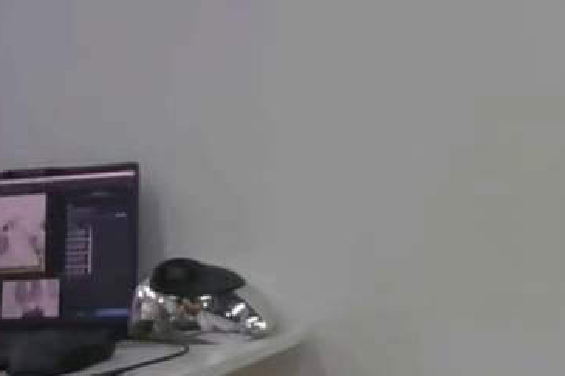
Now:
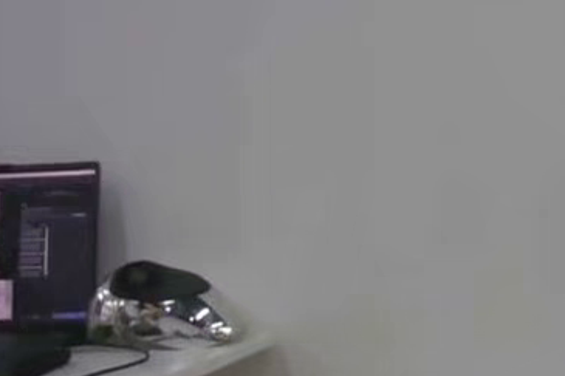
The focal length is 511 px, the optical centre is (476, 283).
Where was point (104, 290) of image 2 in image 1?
[144, 287]
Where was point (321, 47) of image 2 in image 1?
[350, 42]
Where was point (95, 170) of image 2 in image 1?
[134, 172]
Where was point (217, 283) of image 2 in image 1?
[251, 279]
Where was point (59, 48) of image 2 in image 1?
[100, 54]
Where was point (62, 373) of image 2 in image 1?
[108, 365]
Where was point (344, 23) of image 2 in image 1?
[372, 18]
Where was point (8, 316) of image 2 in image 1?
[55, 313]
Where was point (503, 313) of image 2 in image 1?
[535, 305]
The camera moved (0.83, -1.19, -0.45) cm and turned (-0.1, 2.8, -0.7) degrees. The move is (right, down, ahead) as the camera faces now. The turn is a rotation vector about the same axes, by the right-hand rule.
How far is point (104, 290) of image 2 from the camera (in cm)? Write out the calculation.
In image 1: (144, 287)
Lens distortion: small
Without the rotation = (144, 287) rotated by (0.1, -2.8, 0.7) degrees = (107, 282)
Disparity in y = 282 - 290 = -8 px, too small to triangulate
Depth: about 69.1 cm
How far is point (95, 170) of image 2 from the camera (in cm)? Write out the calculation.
In image 1: (134, 172)
Lens distortion: small
Without the rotation = (134, 172) rotated by (0.1, -2.8, 0.7) degrees = (98, 163)
Disparity in y = 163 - 170 = -7 px, too small to triangulate
Depth: about 74.6 cm
